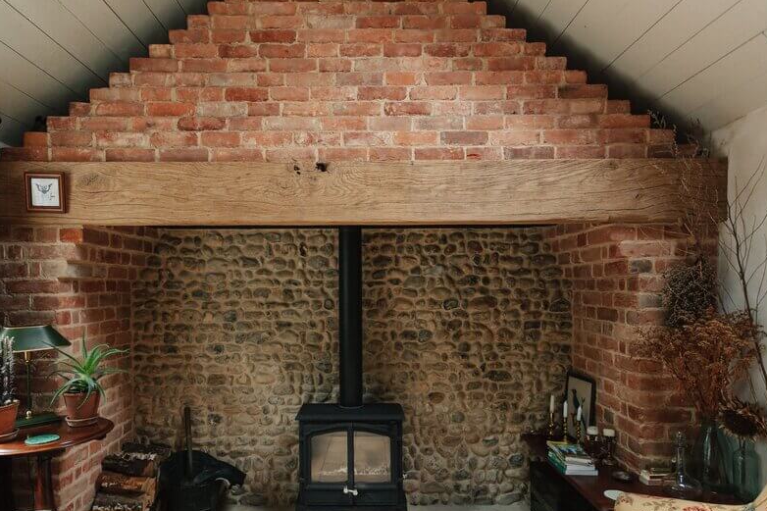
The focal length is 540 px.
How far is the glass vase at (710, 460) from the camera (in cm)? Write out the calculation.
Edges: (707, 423), (714, 491)
Actual span ≈ 33.8 cm
Apparent span = √((714 − 707)² + (491 − 423)²) = 68 px
Distance = focal length × actual span / apparent span = 540 × 33.8 / 68 = 268.4 cm
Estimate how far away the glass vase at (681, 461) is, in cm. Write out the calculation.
Edges: (683, 431), (677, 493)
Actual span ≈ 31.4 cm
Apparent span = √((683 − 677)² + (493 − 431)²) = 62 px
Distance = focal length × actual span / apparent span = 540 × 31.4 / 62 = 273.5 cm
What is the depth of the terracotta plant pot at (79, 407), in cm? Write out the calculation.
Edges: (63, 402), (100, 402)
Actual span ≈ 18.8 cm
Apparent span = 100 − 63 = 37 px
Distance = focal length × actual span / apparent span = 540 × 18.8 / 37 = 274.4 cm
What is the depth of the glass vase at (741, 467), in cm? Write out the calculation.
Edges: (736, 435), (745, 503)
Actual span ≈ 32.6 cm
Apparent span = √((745 − 736)² + (503 − 435)²) = 69 px
Distance = focal length × actual span / apparent span = 540 × 32.6 / 69 = 255.1 cm
